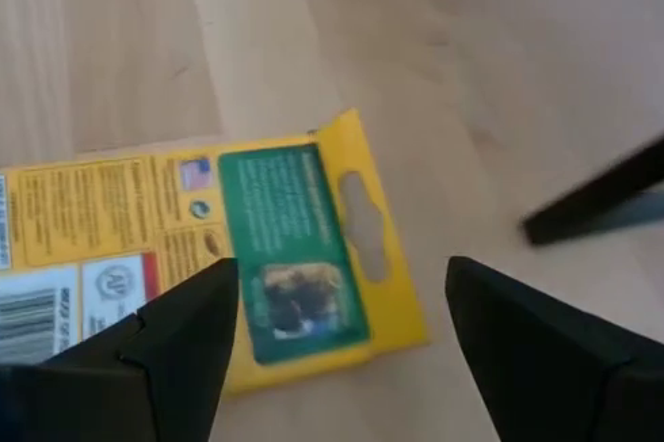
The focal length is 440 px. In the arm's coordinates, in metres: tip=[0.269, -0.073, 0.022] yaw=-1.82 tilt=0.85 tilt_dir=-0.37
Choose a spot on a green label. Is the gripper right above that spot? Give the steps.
Green label: pixel (301, 297)
Going straight down, the gripper lands at: (326, 299)
Gap right in the image ≈ -0.007 m
Gap up in the image ≈ 0.000 m
Image right, in the arm's axes = (cos(yaw), sin(yaw)) = (cos(-1.82), sin(-1.82)) = (-0.247, -0.969)
Image up, in the arm's axes = (-sin(yaw), cos(yaw)) = (0.969, -0.247)
Move = gap right × image right + gap up × image up = -0.007 × (-0.247, -0.969) + 0.000 × (0.969, -0.247) = (0.002, 0.007) m
New position = tip + move = (0.269, -0.073) + (0.002, 0.007) = (0.271, -0.066) m
Length of the move = √(0.002² + 0.007²) = 0.007 m
Lined up (within 0.02 m)? 0.007 < 0.02, so yes
